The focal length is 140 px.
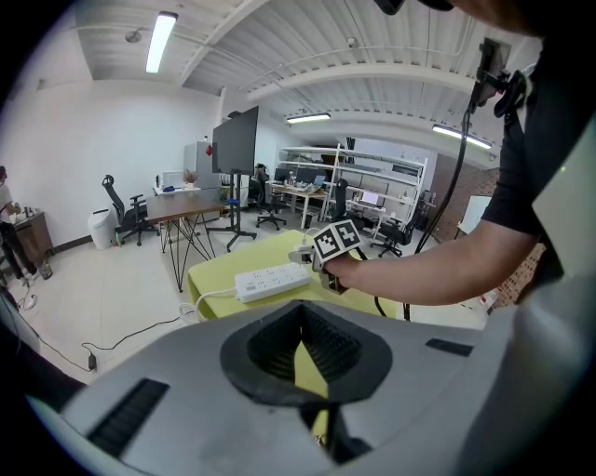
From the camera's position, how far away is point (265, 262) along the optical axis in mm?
500

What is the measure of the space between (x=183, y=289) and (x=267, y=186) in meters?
2.034

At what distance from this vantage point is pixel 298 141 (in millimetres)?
4463

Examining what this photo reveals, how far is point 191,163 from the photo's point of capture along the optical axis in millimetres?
1957

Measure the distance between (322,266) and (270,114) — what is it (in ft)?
14.998

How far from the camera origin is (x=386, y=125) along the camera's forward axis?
8.108ft

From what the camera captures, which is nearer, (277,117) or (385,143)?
(277,117)

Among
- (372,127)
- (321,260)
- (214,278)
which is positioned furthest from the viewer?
(372,127)

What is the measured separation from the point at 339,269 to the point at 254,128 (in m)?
1.483

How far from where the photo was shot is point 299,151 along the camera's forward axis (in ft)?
12.796

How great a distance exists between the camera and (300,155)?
427.6 cm

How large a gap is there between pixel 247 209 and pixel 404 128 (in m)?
4.395

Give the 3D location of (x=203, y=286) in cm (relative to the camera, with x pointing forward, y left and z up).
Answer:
(34.2, 27.1, -14.8)

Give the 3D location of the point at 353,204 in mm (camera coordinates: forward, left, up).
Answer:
(2937, -1197, 663)

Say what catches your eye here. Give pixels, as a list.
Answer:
- stand [237,198]

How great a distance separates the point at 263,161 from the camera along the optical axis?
3628 mm

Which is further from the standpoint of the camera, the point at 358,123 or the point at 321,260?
the point at 358,123

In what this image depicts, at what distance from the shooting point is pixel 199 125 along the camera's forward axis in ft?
6.694
